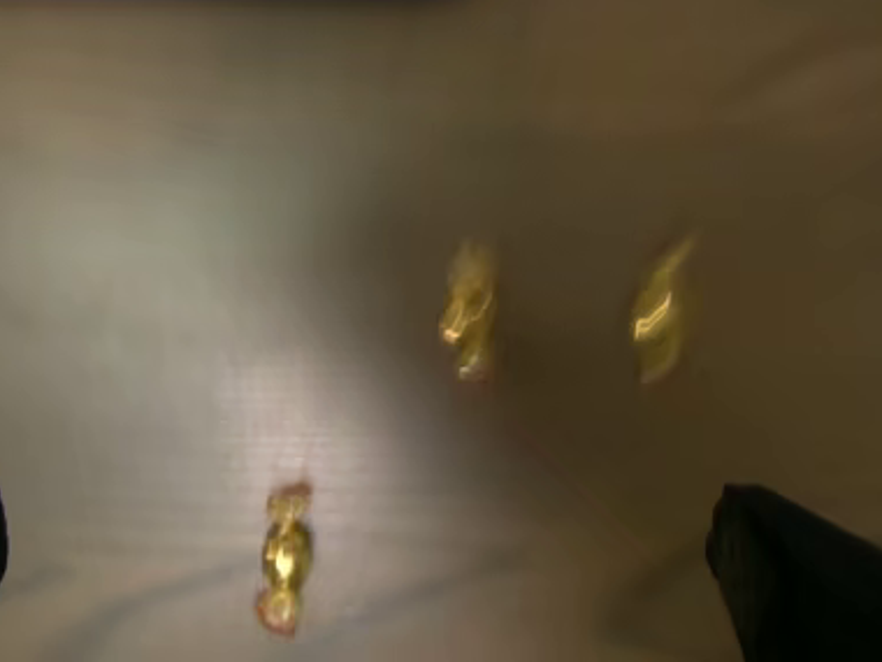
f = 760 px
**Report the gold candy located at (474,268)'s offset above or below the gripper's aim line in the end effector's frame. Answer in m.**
0.081 m down

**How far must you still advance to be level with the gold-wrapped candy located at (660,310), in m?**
0.197 m

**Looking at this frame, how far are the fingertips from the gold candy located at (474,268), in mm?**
221 mm

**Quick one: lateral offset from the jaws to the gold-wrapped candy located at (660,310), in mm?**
120 mm right

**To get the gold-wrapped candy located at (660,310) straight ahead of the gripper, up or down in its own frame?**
down

